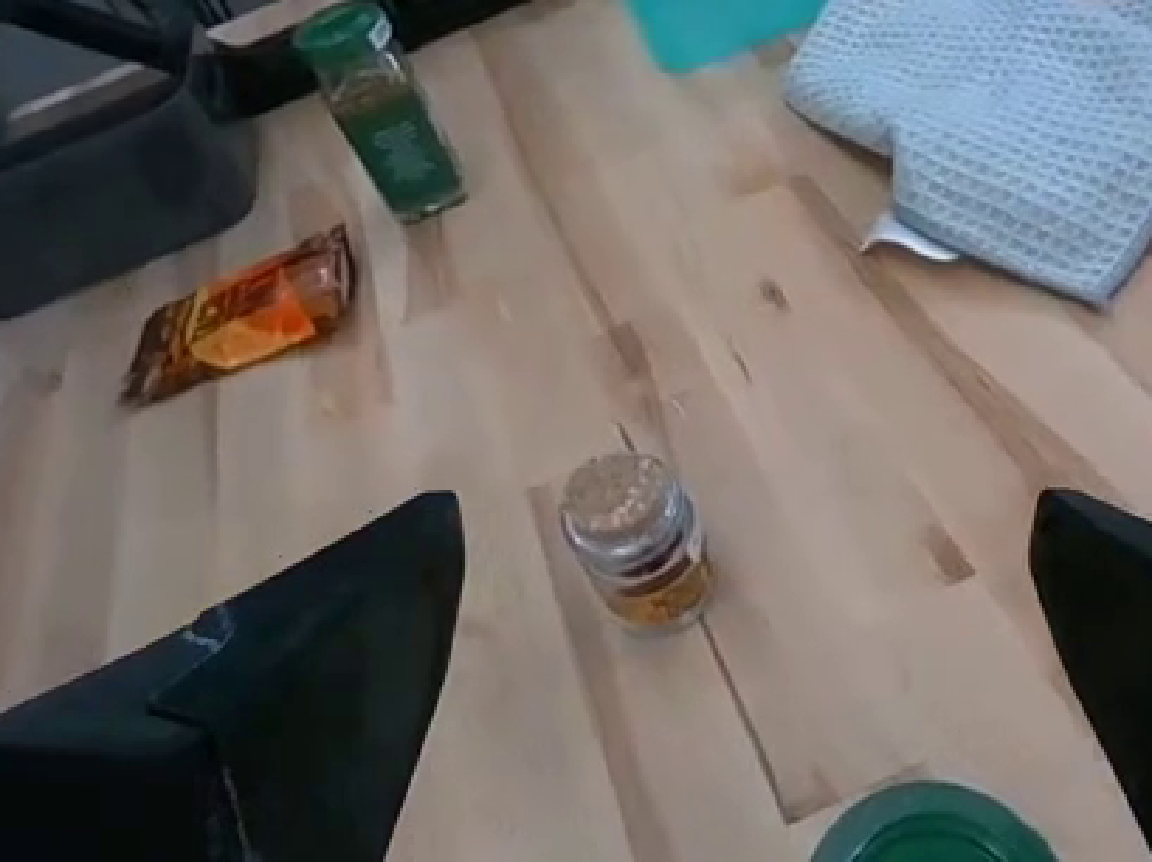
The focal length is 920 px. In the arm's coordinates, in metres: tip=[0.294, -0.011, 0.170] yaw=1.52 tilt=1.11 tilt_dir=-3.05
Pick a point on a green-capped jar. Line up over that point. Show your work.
Green-capped jar: pixel (928, 849)
Spot straight below the gripper: below the image
Offset right in the image ≈ 0.010 m
Offset up in the image ≈ -0.016 m (as if seen from straight overhead; perspective puts the point's pixel above the landing spot)
Image right, in the arm's axes = (cos(yaw), sin(yaw)) = (cos(1.52), sin(1.52)) = (0.051, 0.999)
Image up, in the arm's axes = (-sin(yaw), cos(yaw)) = (-0.999, 0.051)
Move = offset right · image right + offset up · image up = 0.010 · (0.051, 0.999) + (-0.016) · (-0.999, 0.051) = (0.016, 0.009) m
Goal = tip + move = (0.294, -0.011) + (0.016, 0.009) = (0.310, -0.002) m
Distance to move = √(0.016² + 0.009²) = 0.018 m
Already lined up (within 0.02 m)? 0.018 < 0.02, so yes
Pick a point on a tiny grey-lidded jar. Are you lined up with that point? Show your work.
Tiny grey-lidded jar: pixel (635, 545)
Spot straight below the gripper: below the image
Offset right in the image ≈ -0.064 m
Offset up in the image ≈ 0.088 m
Image right, in the arm's axes = (cos(yaw), sin(yaw)) = (cos(1.52), sin(1.52)) = (0.051, 0.999)
Image up, in the arm's axes = (-sin(yaw), cos(yaw)) = (-0.999, 0.051)
Move = offset right · image right + offset up · image up = -0.064 · (0.051, 0.999) + 0.088 · (-0.999, 0.051) = (-0.091, -0.059) m
Goal = tip + move = (0.294, -0.011) + (-0.091, -0.059) = (0.203, -0.070) m
Distance to move = √((-0.091)² + (-0.059)²) = 0.108 m
Lined up (within 0.02 m)? 0.108 ≥ 0.02, so no
